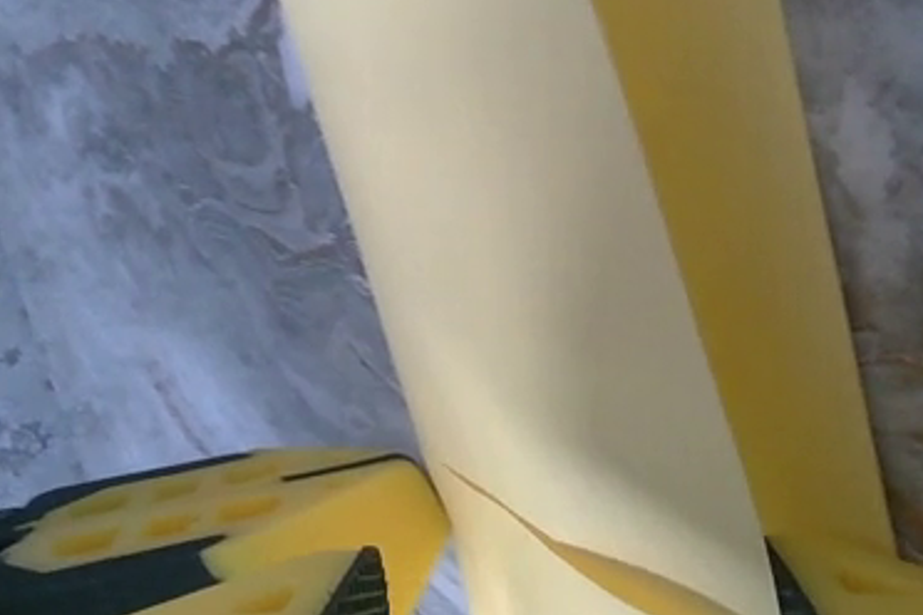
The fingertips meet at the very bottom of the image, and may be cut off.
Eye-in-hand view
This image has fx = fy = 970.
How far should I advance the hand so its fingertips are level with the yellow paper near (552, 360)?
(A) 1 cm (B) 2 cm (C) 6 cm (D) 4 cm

B

